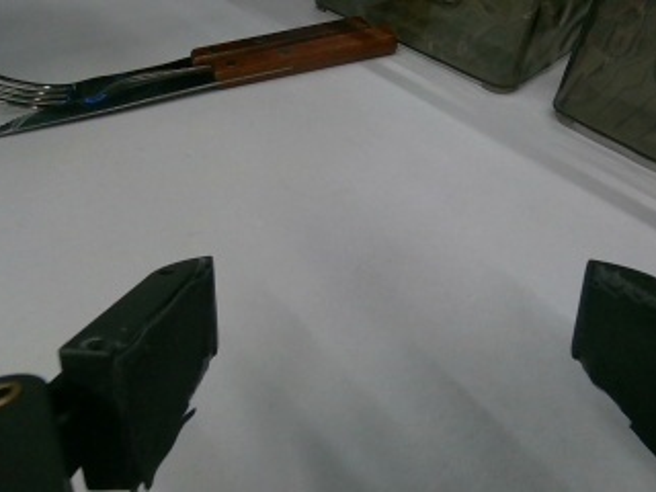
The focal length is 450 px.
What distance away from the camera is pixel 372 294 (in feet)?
0.47

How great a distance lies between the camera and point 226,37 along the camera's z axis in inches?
10.49

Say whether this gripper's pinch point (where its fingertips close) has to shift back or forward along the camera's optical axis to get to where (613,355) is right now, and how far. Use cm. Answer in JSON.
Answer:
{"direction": "back", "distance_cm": 3.2}

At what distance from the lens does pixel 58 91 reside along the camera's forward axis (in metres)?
0.23

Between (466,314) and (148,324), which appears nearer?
(148,324)

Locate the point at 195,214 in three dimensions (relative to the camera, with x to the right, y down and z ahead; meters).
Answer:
(-0.050, -0.012, 0.173)

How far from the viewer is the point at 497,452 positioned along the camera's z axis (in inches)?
4.39

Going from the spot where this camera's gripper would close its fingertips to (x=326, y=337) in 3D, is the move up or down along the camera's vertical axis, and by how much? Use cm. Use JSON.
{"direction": "down", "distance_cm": 2.1}

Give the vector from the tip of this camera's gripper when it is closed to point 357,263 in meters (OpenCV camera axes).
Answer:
(-0.004, -0.001, 0.041)

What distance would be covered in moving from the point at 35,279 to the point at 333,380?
4.34 inches

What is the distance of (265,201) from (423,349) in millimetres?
84

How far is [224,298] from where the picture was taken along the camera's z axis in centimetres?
14.8

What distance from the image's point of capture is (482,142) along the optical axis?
0.624 feet

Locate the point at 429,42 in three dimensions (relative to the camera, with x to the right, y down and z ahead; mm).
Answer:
(53, -106, 228)

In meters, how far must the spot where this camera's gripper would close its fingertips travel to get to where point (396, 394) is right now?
0.04

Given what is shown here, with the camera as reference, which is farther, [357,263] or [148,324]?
[357,263]

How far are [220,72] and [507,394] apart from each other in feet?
0.64

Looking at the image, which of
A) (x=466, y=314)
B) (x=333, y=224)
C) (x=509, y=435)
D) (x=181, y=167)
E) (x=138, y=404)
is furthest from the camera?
(x=181, y=167)

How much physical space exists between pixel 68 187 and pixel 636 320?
0.657 feet

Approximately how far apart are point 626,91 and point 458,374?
13.1 cm

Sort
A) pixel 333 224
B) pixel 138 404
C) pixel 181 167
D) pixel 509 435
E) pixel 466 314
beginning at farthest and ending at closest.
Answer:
pixel 181 167 → pixel 333 224 → pixel 466 314 → pixel 509 435 → pixel 138 404

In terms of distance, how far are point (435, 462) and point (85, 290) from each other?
123 mm

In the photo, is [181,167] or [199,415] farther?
[181,167]

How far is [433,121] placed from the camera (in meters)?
0.20

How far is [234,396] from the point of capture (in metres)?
0.13

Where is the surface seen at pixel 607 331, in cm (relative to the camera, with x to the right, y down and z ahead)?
(5.3, 1.6, 8.2)

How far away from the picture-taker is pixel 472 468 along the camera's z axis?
109mm
